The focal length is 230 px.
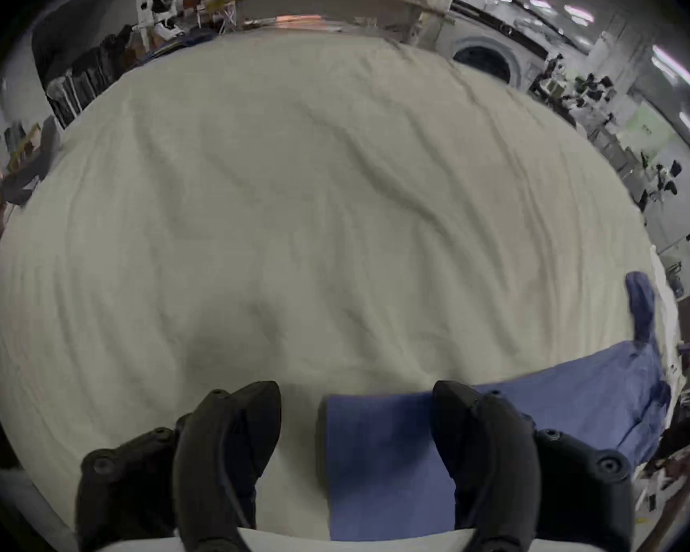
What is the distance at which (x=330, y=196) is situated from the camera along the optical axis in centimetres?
14.6

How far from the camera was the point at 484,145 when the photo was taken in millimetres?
207

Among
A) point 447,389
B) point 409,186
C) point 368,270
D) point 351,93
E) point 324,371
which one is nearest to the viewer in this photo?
point 447,389

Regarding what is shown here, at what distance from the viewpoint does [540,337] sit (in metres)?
0.132

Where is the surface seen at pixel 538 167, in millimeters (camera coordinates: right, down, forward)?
(267, -155, 218)

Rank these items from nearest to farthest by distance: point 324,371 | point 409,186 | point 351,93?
point 324,371 < point 409,186 < point 351,93

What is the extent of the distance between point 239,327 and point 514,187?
0.903ft

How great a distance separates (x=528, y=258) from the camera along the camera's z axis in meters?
0.155

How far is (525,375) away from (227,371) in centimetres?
19.4

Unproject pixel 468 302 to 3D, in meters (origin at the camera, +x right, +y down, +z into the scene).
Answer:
(0.079, 0.017, 0.133)

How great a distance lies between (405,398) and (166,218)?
0.630 ft

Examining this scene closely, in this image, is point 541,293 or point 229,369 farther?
point 541,293

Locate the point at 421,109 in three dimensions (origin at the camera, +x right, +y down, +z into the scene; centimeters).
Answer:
(8.7, -19.5, 21.1)

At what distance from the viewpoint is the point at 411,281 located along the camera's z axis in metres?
0.132

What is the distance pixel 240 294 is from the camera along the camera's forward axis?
0.116m

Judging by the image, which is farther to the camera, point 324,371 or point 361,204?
point 361,204

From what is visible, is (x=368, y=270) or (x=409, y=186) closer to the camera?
(x=368, y=270)

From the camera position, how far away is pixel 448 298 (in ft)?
0.433

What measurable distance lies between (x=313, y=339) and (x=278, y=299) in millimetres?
28

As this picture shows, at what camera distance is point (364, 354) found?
0.114 meters

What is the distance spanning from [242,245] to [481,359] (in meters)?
0.163

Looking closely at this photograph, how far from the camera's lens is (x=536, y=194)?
0.191 m

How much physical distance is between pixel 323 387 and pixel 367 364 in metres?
0.026
